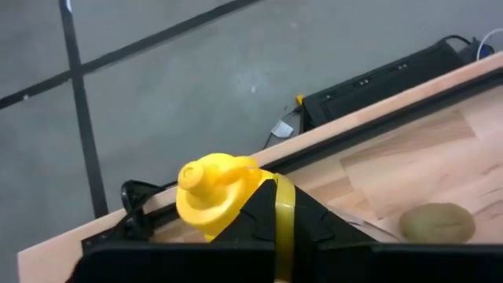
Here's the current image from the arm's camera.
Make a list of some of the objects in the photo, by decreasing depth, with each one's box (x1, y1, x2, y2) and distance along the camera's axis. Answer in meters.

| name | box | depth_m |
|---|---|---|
| black power strip | [301, 36, 479, 131] | 0.738 |
| black clamp | [82, 180, 178, 252] | 0.315 |
| brown potato | [399, 203, 475, 244] | 0.268 |

